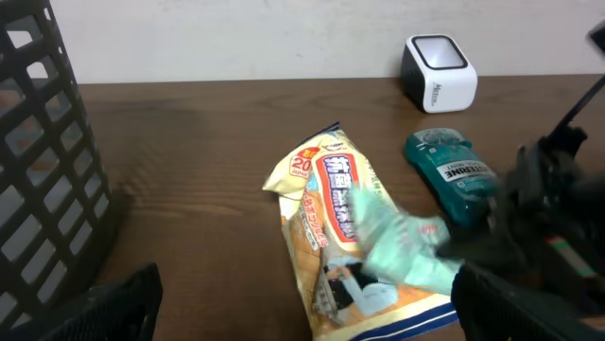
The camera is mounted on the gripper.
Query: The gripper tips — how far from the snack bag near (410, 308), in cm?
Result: 14.8cm, roughly.
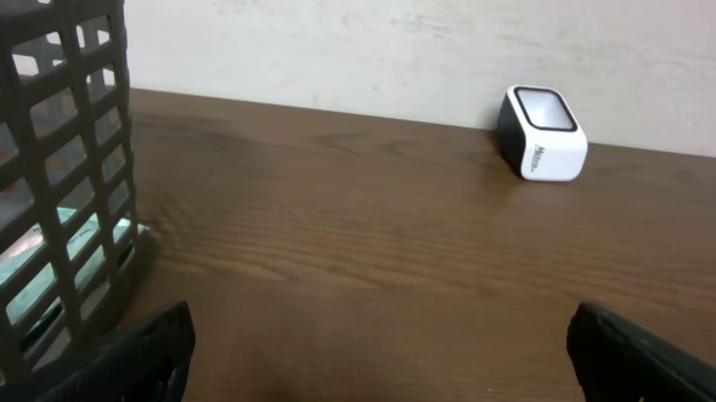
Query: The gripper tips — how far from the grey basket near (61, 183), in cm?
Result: 16.1cm, roughly.
